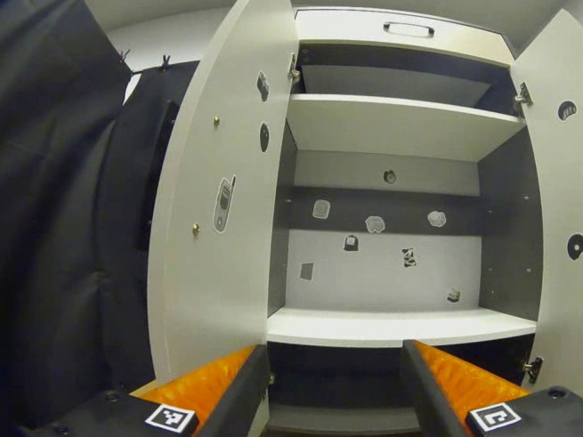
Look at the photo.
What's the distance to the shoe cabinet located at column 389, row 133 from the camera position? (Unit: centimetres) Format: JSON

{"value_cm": 67.1}

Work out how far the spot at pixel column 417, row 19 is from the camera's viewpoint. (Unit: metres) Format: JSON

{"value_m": 0.537}

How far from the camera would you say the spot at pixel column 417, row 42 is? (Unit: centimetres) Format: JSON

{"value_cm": 52.4}

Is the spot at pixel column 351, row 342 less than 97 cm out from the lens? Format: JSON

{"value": true}

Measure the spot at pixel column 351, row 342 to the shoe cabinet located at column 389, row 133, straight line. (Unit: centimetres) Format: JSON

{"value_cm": 56.6}

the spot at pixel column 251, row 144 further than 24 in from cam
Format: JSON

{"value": false}

